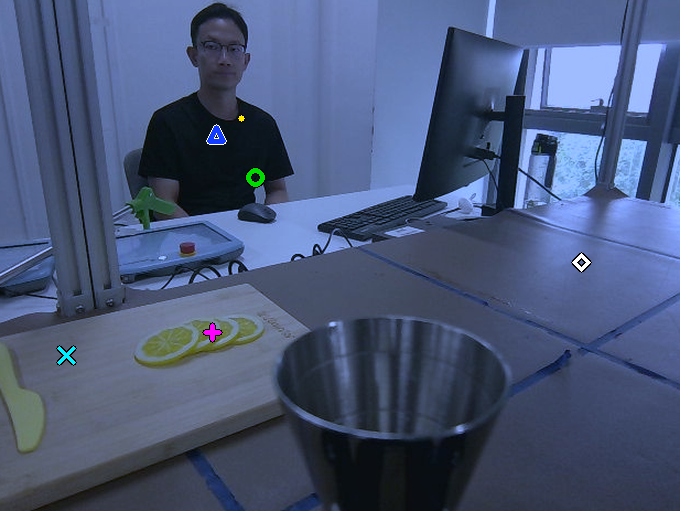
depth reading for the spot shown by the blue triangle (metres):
1.7
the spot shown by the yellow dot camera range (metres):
1.8
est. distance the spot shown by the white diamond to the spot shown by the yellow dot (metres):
1.3
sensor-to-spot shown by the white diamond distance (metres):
0.8
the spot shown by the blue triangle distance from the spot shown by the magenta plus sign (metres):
1.3
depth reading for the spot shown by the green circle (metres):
1.8
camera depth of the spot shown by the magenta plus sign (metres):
0.5
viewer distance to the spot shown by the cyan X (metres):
0.5
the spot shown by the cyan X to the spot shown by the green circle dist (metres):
1.4
